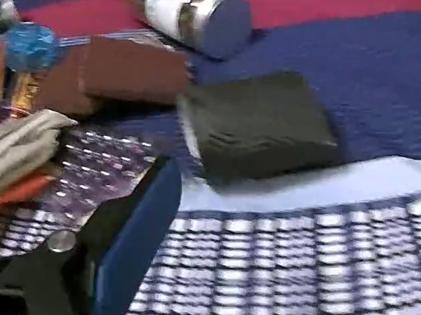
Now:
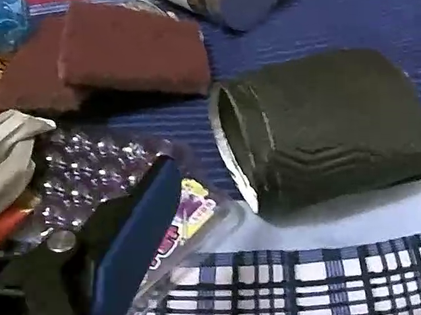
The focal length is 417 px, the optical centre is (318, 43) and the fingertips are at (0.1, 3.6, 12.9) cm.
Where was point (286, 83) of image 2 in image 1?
[223, 92]
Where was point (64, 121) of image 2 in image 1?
[83, 122]
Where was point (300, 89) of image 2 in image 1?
[232, 96]
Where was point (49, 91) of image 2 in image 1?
[72, 99]
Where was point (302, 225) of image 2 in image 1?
[237, 194]
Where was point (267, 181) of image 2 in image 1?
[205, 154]
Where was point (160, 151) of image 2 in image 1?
[146, 142]
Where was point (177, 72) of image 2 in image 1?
[168, 89]
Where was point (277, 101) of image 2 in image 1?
[221, 105]
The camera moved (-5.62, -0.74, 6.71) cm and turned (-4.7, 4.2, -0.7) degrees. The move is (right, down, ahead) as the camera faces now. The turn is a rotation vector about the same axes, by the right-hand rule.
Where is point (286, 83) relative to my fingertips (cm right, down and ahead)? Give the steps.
Same point in image 1: (223, 92)
Lens distortion: small
Without the rotation = (223, 92) rotated by (4.7, -4.2, 0.7) degrees = (191, 57)
Shift in x = 191 − 286 = -95 px
Pixels from centre = 191 − 318 = -127 px
Depth = (focal length × move right − pixels from centre × move ahead) / shift = (417 × (-5.62) − (-127) × 6.71) / (-95) = (-2343.54 − (-852.17)) / (-95) = -1491.37 / (-95) = 15.7 cm
Right of the camera = (x − centre x) × depth / focal length = (286 − 318) × 15.7 / 417 = -1.2 cm
Down from the camera = (y − centre y) × depth / focal length = (83 − 43) × 15.7 / 417 = 1.5 cm
Offset = (right, down, depth) − fingertips = (-1.2, 1.5, 15.7) − (0.1, 3.6, 12.9) = (-1.3, -2.1, 2.8) cm
If I closed now, would that point be between the fingertips? no
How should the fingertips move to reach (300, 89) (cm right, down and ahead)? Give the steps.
Same point in image 1: (232, 96)
Lens distortion: small
Without the rotation = (232, 96) rotated by (4.7, -4.2, 0.7) degrees = (200, 61)
Shift in x = 200 − 300 = -100 px
Pixels from centre = 200 − 318 = -118 px
Depth = (focal length × move right − pixels from centre × move ahead) / shift = (417 × (-5.62) − (-118) × 6.71) / (-100) = (-2343.54 − (-791.78)) / (-100) = -1551.76 / (-100) = 15.5 cm
Right of the camera = (x − centre x) × depth / focal length = (300 − 318) × 15.5 / 417 = -0.7 cm
Down from the camera = (y − centre y) × depth / focal length = (89 − 43) × 15.5 / 417 = 1.7 cm
Offset = (right, down, depth) − fingertips = (-0.7, 1.7, 15.5) − (0.1, 3.6, 12.9) = (-0.8, -1.9, 2.6) cm
If I closed now, would that point be between the fingertips? no
